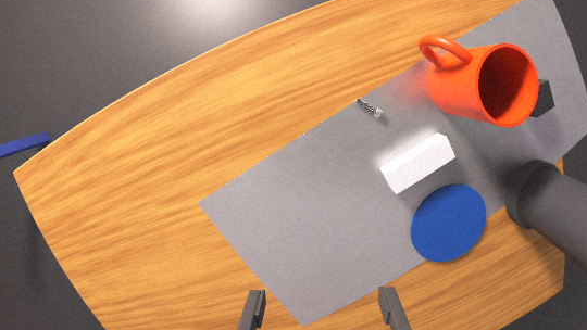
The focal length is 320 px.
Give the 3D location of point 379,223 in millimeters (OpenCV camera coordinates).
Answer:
(94, 64, 336)

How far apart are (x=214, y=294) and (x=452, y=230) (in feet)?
0.974

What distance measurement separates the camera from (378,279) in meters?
0.355

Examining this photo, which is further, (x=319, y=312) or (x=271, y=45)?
(x=319, y=312)

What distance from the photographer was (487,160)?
0.316m

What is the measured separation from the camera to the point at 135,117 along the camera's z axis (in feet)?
1.016

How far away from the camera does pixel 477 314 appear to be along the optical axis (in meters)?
0.376

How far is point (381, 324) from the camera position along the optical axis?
1.232 ft

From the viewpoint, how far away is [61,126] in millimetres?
1161

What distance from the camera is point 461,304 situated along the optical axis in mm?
370

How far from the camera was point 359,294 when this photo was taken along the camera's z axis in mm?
361

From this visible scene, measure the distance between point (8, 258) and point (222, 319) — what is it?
201.7cm

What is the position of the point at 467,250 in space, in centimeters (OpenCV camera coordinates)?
(21.3, 10.8, 34.1)

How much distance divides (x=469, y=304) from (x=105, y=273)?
50.1 centimetres

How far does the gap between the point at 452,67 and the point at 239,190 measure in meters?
0.238
